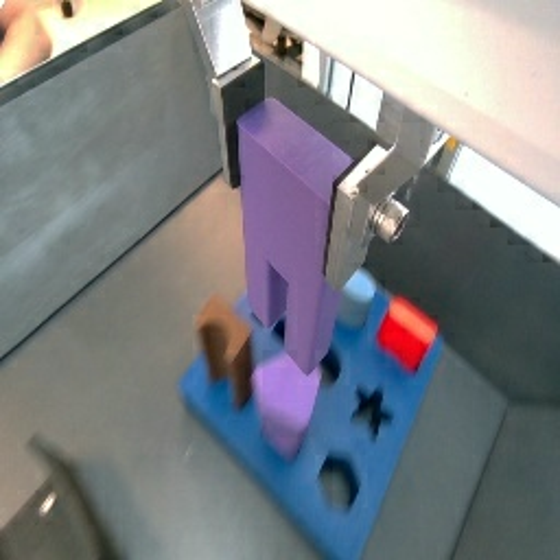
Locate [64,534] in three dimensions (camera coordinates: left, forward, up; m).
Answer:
(0.223, 0.360, -0.204)

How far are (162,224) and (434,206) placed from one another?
1.320 feet

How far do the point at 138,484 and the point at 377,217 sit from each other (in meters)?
0.391

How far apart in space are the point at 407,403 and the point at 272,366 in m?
0.186

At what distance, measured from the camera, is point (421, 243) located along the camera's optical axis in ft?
1.465

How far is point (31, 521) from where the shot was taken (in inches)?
14.34

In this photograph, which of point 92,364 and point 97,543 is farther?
point 92,364

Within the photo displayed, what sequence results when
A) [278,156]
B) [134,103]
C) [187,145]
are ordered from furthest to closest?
[187,145]
[134,103]
[278,156]

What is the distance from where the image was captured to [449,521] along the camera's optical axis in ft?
1.236

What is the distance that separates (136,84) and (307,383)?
0.460m

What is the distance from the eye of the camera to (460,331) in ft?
1.473

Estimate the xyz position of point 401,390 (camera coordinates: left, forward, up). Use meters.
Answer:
(-0.147, 0.390, -0.095)

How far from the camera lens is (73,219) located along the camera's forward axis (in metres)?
0.490

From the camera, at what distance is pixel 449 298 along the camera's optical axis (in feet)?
1.458

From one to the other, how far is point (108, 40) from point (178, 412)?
1.421 feet

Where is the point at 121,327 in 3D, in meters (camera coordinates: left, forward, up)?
(0.213, 0.475, -0.049)

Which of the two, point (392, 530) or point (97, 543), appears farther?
point (392, 530)

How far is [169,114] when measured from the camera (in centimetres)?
56.4

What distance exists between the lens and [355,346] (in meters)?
0.414

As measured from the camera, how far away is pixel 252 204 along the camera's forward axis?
0.152 metres

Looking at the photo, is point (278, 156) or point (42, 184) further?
point (42, 184)

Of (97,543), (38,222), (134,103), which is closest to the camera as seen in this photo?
(97,543)

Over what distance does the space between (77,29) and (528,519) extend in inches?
107.46
